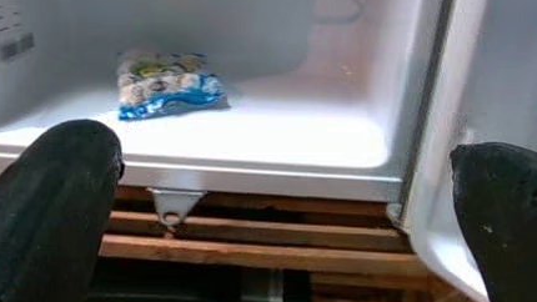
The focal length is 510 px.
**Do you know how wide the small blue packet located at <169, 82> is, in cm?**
10.0

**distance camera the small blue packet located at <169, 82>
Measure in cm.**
49.9

